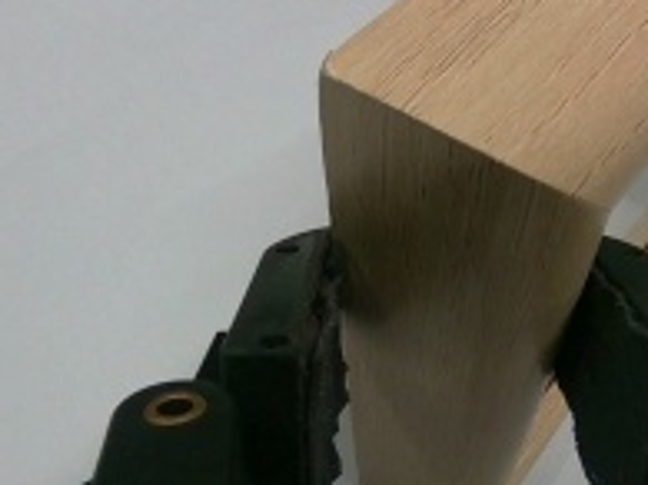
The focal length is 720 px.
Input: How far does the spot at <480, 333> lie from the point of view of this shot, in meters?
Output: ~0.086 m
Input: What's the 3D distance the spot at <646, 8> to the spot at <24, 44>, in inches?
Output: ~10.0 in
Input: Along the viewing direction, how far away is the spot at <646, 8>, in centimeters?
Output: ~7.7 cm
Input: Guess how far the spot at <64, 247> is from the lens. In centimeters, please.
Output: ~21.8 cm
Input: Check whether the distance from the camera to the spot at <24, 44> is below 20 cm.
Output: no
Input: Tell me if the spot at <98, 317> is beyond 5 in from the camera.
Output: yes
